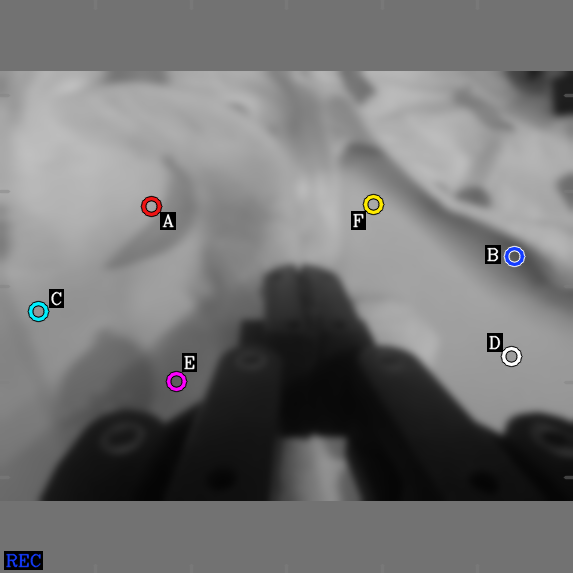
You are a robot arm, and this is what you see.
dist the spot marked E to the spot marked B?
0.150 meters.
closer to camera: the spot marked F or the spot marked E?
The spot marked E.
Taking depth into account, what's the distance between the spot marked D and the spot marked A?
0.147 meters.
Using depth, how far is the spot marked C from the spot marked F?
0.132 meters.
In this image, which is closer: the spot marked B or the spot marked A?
The spot marked A.
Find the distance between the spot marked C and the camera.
0.118 meters.
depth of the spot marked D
0.154 meters.
